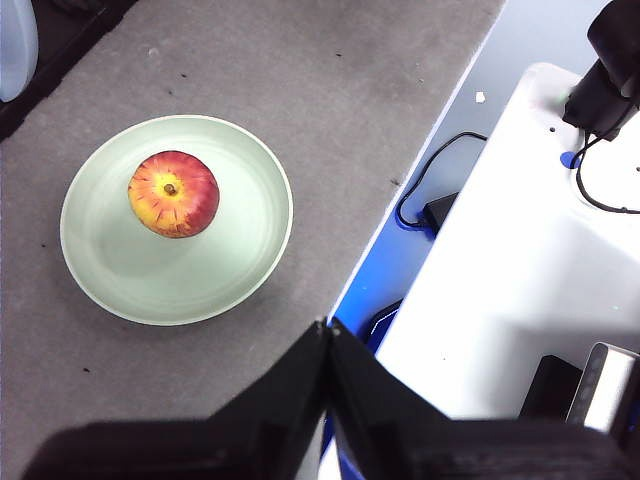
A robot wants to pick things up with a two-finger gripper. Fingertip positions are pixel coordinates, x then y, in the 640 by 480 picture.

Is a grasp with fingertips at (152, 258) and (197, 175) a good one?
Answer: No

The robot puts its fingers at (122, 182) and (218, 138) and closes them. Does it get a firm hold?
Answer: No

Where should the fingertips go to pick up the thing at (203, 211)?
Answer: [[129, 227], [224, 173]]

